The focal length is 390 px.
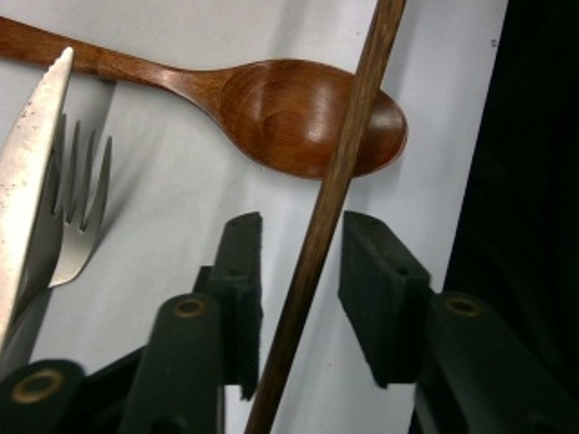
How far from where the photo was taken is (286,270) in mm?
146

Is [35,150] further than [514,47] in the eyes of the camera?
No

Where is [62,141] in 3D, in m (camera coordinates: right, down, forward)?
(-0.078, -0.026, 0.130)

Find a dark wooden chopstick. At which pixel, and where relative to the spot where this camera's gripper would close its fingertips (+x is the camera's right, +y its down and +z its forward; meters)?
(357, 109), offset (0.011, -0.030, -0.030)

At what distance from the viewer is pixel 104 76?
136mm

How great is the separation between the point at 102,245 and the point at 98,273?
0.011 meters

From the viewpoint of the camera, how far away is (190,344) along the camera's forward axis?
6.0 cm

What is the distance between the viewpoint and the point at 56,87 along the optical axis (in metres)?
0.122

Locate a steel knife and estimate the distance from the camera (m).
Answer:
(13,208), 0.122 m

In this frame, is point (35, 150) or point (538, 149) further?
point (538, 149)

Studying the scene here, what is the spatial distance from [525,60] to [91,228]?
21.9cm

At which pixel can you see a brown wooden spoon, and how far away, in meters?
(284, 109), 0.137 meters

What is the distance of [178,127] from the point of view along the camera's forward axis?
14.5cm

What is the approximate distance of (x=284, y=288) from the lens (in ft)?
0.478

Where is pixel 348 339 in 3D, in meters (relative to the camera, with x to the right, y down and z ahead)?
(0.022, 0.045, 0.147)

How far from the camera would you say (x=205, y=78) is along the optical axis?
0.444 ft

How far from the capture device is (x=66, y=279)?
137 millimetres

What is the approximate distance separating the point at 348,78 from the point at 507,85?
0.387ft

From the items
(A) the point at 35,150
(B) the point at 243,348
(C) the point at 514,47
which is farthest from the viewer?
(C) the point at 514,47

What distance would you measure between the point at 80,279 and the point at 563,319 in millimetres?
211

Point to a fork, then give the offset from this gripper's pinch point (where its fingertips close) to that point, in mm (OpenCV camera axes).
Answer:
(80, 217), offset (-79, -7, 23)
